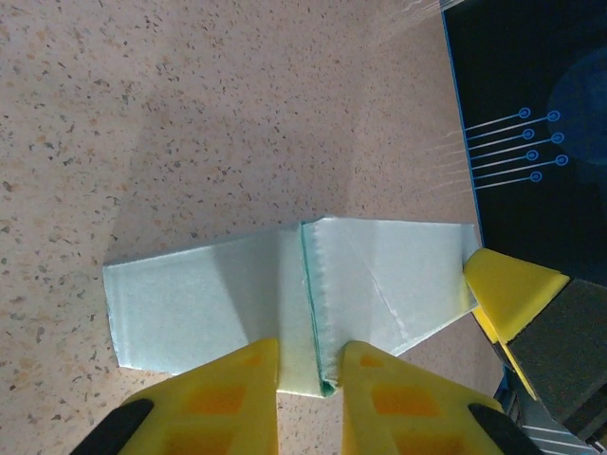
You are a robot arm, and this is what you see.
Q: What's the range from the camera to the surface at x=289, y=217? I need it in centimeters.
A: It's roughly 24.0 cm from the lens.
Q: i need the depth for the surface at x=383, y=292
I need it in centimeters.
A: The surface at x=383, y=292 sits about 10.8 cm away.
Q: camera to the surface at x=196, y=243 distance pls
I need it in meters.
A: Its depth is about 0.182 m.
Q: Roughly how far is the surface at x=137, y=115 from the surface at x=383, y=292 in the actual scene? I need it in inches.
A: Around 5.3 in.
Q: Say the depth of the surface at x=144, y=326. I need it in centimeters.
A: I'd estimate 12.8 cm.
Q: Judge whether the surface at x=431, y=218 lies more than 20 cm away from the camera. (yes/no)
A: Yes.
